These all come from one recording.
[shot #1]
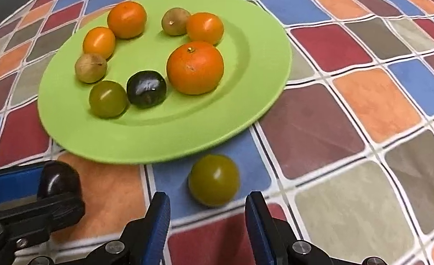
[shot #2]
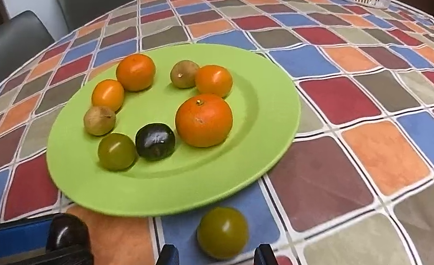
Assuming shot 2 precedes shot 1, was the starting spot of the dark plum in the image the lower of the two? yes
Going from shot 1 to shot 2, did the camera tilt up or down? up
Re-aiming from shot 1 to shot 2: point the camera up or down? up
